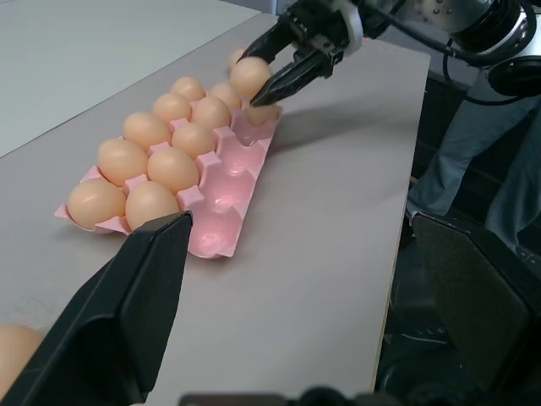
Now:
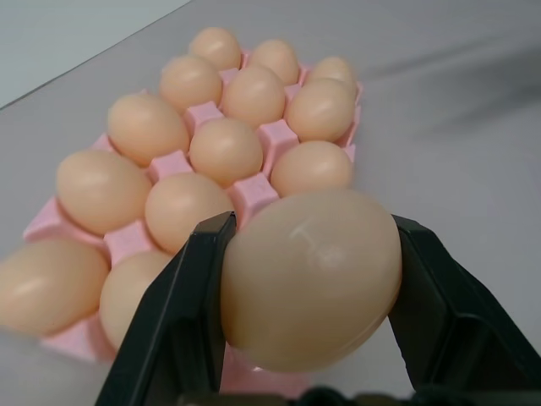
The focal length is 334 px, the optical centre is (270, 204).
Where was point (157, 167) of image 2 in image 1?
[153, 149]
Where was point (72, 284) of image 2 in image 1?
[111, 199]
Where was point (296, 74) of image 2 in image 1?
[238, 102]
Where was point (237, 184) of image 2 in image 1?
[198, 158]
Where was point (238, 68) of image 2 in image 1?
[201, 99]
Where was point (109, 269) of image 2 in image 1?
[127, 196]
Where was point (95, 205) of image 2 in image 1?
[120, 166]
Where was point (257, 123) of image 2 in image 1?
[211, 128]
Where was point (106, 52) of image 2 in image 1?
[114, 95]
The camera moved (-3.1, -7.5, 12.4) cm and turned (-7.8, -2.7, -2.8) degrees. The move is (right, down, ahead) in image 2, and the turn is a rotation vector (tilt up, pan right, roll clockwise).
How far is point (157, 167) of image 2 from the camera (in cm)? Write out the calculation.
In image 1: (153, 149)
Lens distortion: small
Without the rotation = (153, 149) rotated by (7.8, 2.7, 2.8) degrees = (171, 97)
Disparity in y = 97 - 167 = -70 px
Pixels from centre = 97 - 204 = -107 px
Depth = (focal length · move down - pixels from centre · move ahead) / disparity = (334 · (-7.5) - (-107) · 12.4) / (-70) = (-2505 - (-1326.8)) / (-70) = -1178.2 / (-70) = 16.8 cm
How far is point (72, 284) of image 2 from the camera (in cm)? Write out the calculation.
In image 1: (111, 199)
Lens distortion: small
Without the rotation = (111, 199) rotated by (7.8, 2.7, 2.8) degrees = (130, 146)
Disparity in y = 146 - 284 = -138 px
Pixels from centre = 146 - 204 = -58 px
Depth = (focal length · move down - pixels from centre · move ahead) / disparity = (334 · (-7.5) - (-58) · 12.4) / (-138) = (-2505 - (-719.2)) / (-138) = -1785.8 / (-138) = 12.9 cm
